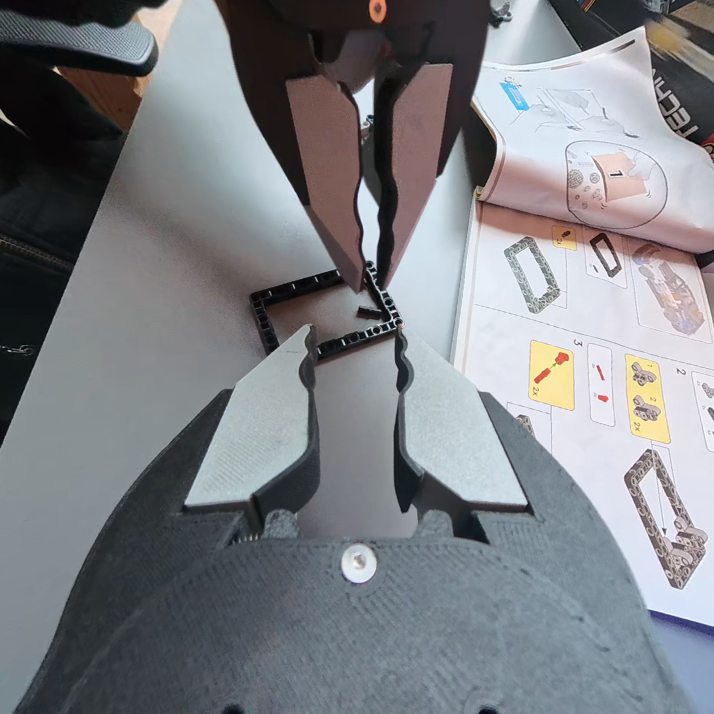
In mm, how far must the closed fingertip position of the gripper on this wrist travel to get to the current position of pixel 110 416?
142

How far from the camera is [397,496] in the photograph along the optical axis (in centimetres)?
15.1

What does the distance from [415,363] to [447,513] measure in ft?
0.175

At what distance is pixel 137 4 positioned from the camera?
0.194 m

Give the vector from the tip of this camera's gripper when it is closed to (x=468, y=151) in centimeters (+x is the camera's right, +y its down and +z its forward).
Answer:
(10.2, -17.3, 11.9)

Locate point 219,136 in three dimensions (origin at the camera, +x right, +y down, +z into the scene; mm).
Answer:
(-113, -182, 247)

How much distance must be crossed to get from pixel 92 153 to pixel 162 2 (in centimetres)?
12.2

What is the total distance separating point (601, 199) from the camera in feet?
0.716

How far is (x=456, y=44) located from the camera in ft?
0.363

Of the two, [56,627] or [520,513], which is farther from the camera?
[56,627]

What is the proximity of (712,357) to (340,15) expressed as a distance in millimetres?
305

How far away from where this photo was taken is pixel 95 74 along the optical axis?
0.757 meters

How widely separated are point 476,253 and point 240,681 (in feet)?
0.810

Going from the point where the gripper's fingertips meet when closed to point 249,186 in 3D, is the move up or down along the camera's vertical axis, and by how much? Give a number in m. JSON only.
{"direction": "up", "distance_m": 0.117}

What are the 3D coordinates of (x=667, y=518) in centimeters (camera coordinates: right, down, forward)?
(17.8, 9.3, 17.2)

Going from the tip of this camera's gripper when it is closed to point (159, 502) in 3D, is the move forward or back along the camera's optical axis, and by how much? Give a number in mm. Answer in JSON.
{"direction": "back", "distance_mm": 90}

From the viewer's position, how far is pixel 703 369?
21.0cm

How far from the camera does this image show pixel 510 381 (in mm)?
192

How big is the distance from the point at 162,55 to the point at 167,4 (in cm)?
79.2

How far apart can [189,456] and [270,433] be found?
0.063ft

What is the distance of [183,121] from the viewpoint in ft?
0.816

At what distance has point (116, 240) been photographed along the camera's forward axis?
0.202 metres

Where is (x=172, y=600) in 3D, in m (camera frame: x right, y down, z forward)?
(-0.028, 0.037, 0.045)

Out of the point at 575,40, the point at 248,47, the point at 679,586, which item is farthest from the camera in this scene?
the point at 575,40

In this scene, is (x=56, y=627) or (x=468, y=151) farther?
(x=468, y=151)

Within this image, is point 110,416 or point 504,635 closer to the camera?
point 504,635

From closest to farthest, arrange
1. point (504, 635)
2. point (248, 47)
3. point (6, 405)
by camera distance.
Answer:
point (504, 635), point (248, 47), point (6, 405)
